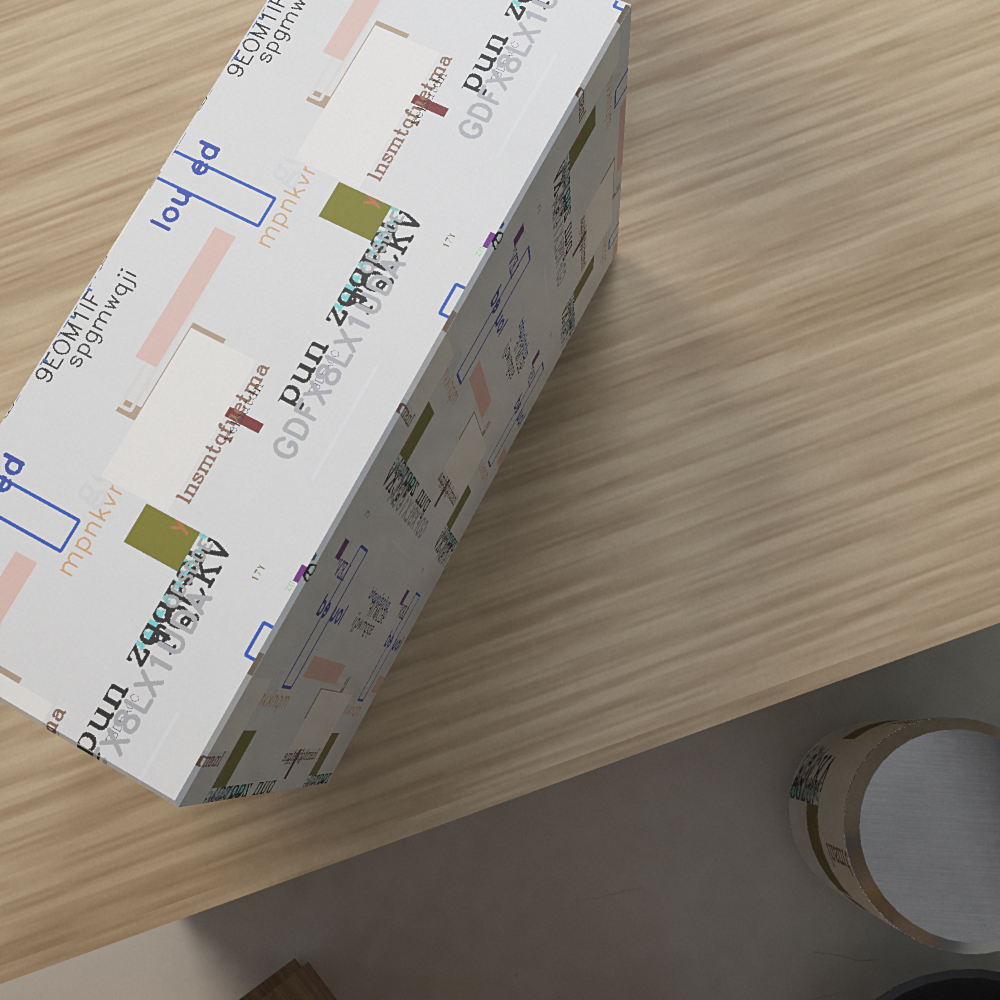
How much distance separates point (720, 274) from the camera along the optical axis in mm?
287

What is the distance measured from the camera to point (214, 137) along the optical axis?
193 millimetres

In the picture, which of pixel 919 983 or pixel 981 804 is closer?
pixel 981 804

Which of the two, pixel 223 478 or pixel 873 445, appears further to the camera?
pixel 873 445

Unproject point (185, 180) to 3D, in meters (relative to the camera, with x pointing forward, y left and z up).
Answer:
(0.192, 0.055, 0.056)

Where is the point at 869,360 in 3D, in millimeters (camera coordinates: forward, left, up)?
(279, -95, 36)

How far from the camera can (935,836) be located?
1.150 feet

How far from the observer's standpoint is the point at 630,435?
0.280 m

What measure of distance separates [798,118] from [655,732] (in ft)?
0.553

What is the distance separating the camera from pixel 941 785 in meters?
0.354

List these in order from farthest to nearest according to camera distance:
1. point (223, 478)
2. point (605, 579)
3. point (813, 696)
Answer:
1. point (813, 696)
2. point (605, 579)
3. point (223, 478)

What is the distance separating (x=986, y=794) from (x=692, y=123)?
0.757 feet

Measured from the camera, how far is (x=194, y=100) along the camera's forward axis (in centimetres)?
31.1

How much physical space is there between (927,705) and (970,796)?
11.7 centimetres

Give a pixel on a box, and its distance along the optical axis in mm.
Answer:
[302,380], 182 mm

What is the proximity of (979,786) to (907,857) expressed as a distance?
33 millimetres

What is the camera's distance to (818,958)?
1.466ft

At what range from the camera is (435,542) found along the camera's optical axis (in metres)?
0.251
